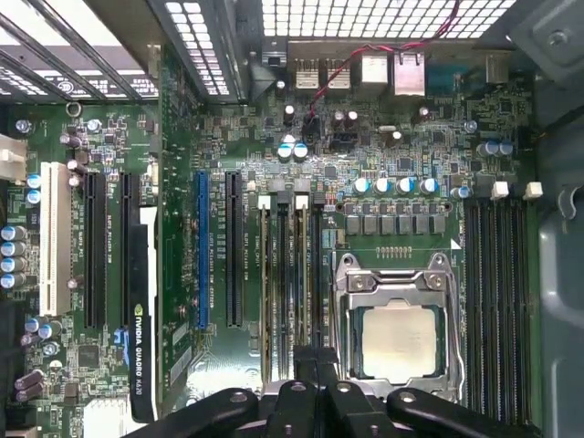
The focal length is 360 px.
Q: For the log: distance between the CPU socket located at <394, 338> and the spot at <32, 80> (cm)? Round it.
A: 24 cm.
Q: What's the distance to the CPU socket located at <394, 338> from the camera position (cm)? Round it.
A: 21 cm.
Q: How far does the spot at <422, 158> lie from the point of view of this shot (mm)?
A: 221 mm.
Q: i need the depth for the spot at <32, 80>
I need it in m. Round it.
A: 0.19 m.
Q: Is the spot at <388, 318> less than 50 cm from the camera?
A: Yes.
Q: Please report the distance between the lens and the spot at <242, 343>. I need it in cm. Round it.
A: 21 cm.
